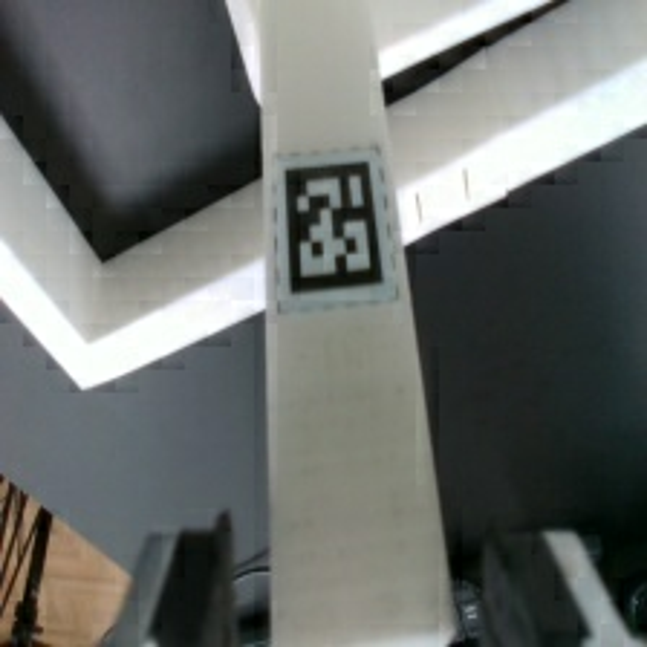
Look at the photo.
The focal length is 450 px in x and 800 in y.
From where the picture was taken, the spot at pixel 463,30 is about 15.9 cm away.
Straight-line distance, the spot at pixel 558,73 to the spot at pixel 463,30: 4.7 cm.
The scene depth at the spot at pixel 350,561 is 8.1 cm.
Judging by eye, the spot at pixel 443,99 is 19.7 cm from the camera.
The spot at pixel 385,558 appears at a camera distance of 8.1 cm.
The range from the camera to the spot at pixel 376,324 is 9.5 cm.
